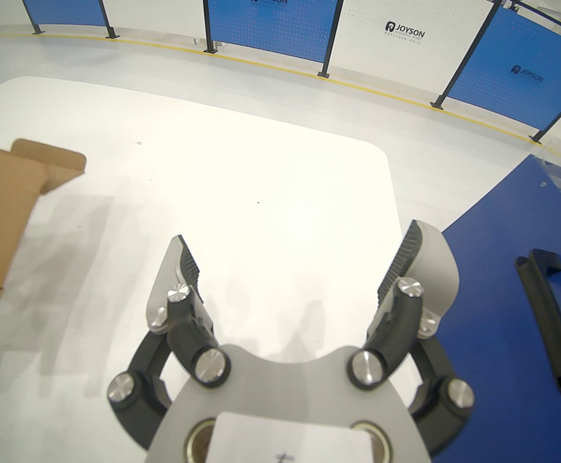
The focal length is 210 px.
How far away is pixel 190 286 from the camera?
0.09m

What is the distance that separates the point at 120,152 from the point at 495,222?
587mm

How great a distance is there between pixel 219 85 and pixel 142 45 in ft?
5.59

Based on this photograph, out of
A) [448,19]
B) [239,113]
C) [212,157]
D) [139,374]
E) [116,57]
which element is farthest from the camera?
[116,57]

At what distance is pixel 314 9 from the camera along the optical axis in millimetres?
2121

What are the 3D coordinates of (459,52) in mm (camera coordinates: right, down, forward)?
(1881, -1882, 1974)

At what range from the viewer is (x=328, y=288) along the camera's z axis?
26.2 centimetres

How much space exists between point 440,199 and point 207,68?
9.171 ft

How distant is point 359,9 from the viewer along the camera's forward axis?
6.676 ft

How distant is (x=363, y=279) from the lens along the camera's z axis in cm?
27.4

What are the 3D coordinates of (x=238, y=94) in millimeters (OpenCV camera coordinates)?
(-418, -1385, 2082)

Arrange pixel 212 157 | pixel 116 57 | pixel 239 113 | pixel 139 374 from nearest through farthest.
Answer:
pixel 139 374 → pixel 212 157 → pixel 239 113 → pixel 116 57

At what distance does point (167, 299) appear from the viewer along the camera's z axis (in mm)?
83

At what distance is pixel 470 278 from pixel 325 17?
308.9cm

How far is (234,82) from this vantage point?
2243 millimetres

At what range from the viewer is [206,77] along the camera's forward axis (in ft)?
7.41

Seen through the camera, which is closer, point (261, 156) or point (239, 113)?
point (261, 156)

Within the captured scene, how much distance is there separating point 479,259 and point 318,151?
314mm

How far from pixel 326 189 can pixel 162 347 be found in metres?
0.33

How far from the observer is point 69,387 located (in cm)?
17.6

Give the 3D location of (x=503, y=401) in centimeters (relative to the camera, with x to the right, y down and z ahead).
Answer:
(21.6, 16.7, 18.4)

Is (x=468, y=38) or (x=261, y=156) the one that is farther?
(x=468, y=38)

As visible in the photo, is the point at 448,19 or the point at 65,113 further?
the point at 448,19
